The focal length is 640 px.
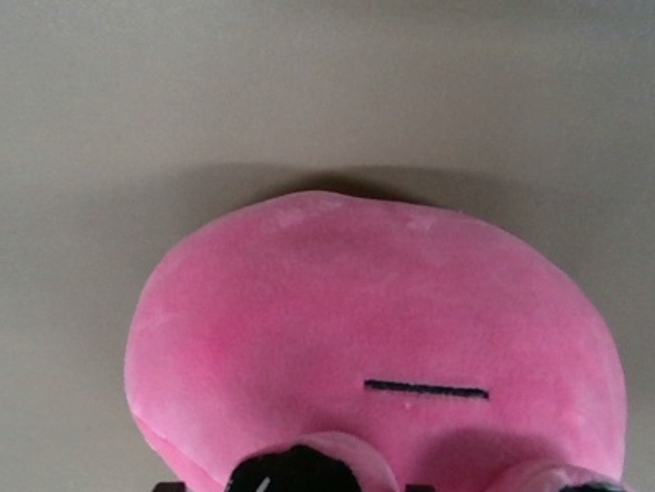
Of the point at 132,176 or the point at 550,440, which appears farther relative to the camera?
the point at 132,176

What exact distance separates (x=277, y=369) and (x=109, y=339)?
165 millimetres

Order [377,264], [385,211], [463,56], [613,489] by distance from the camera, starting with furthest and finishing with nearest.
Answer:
1. [463,56]
2. [385,211]
3. [377,264]
4. [613,489]

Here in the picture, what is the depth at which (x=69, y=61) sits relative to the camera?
25.9cm

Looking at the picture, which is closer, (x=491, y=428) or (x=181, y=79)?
(x=491, y=428)

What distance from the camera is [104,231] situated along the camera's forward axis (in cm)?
28.9

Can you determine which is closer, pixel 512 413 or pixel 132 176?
pixel 512 413

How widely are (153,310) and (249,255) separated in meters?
0.038

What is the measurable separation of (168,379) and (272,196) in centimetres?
11.0

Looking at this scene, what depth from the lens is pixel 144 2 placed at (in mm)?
250

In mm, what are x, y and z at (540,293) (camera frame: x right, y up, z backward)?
(66, -15, -196)

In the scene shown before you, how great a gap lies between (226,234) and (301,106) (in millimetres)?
74

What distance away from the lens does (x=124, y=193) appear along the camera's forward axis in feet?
0.925

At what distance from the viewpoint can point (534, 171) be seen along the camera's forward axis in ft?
0.918

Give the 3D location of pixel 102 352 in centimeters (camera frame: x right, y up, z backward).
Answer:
(-11.3, -5.4, -31.7)

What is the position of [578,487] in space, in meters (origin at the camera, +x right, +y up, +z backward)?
(0.060, -0.058, -0.147)

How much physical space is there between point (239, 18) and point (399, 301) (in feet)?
0.443

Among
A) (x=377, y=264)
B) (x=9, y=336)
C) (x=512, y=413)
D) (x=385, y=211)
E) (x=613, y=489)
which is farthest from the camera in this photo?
(x=9, y=336)

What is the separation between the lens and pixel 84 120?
0.268m

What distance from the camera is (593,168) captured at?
0.280m

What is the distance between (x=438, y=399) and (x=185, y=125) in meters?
0.162

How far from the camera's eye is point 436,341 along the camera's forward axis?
178 mm

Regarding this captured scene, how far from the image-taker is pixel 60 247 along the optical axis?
0.961 feet
